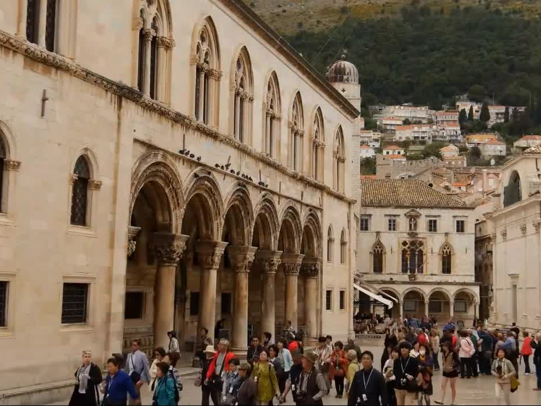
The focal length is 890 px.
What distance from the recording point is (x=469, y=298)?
7746 cm

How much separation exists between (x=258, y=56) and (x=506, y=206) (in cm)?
3534

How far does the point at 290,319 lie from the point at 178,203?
1348 centimetres

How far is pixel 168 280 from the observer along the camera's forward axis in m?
23.9

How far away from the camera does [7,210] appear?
16.7 metres

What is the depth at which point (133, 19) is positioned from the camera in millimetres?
21746

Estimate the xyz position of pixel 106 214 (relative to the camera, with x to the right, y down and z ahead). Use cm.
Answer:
(-371, 25, 2020)

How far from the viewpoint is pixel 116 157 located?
808 inches

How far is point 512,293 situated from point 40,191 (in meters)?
46.8

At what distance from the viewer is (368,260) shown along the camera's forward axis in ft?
252

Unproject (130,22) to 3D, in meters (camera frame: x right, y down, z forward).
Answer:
(-3.38, -4.38, 21.62)

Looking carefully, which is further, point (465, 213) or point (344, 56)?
point (465, 213)

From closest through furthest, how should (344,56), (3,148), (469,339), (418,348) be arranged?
1. (3,148)
2. (418,348)
3. (469,339)
4. (344,56)

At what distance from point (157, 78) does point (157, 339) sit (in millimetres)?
6811

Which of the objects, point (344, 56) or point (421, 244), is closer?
point (344, 56)

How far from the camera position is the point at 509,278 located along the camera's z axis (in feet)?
197

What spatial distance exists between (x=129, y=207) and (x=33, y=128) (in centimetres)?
428

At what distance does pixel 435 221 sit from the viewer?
7633cm

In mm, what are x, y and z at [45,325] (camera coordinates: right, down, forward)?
(-4505, 2451, 17854)

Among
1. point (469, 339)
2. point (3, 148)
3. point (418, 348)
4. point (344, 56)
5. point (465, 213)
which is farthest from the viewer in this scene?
point (465, 213)

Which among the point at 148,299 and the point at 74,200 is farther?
the point at 148,299

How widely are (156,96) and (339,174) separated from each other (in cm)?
2182

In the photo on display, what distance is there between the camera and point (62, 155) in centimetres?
1842
